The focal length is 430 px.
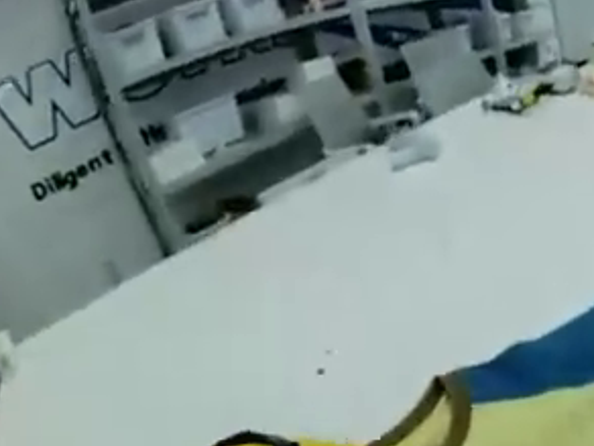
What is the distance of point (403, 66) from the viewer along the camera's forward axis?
3115mm

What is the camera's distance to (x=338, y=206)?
933mm

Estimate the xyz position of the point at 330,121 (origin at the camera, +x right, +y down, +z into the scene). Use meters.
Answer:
(0.177, -0.538, 2.244)

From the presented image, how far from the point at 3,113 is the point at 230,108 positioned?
1.342 meters

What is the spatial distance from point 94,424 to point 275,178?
242.8cm

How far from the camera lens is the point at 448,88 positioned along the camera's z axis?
4.956 feet

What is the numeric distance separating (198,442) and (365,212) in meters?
0.555

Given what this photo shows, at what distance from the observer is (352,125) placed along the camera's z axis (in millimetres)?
2298

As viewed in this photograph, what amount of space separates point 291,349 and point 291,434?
143mm

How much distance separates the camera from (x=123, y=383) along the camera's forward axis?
57.3cm

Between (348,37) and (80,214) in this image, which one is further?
(348,37)

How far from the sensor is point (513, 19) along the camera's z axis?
3.497 metres

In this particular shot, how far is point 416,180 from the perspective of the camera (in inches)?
36.50

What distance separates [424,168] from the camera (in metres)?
0.979

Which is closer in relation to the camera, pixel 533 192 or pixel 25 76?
pixel 533 192

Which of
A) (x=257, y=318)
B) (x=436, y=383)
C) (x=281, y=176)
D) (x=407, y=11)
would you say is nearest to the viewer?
(x=436, y=383)

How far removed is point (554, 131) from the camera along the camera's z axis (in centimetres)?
93.2

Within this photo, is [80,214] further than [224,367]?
Yes

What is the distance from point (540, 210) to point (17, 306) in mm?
2558

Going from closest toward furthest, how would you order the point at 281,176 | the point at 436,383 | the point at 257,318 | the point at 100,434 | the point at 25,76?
the point at 436,383
the point at 100,434
the point at 257,318
the point at 25,76
the point at 281,176

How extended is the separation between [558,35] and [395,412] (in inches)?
206.70

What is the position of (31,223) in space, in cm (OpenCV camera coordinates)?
(-152.8, -1.6, 216.1)

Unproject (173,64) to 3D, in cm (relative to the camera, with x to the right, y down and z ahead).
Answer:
(-58.1, -75.9, 190.7)
